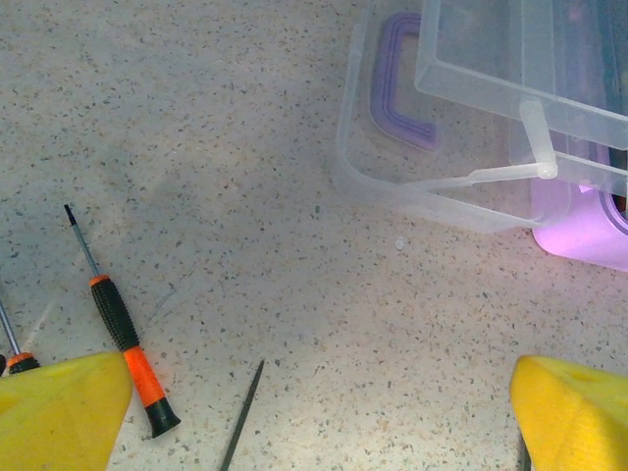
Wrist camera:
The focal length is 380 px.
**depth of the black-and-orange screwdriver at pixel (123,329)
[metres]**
roughly 0.211m

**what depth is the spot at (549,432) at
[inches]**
roughly 3.1in

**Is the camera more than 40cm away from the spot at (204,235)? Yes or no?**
no

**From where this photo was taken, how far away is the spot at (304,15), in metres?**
roughly 0.317m

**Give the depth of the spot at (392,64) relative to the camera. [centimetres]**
roughly 31.8cm

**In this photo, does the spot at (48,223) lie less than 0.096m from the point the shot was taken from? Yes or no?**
no

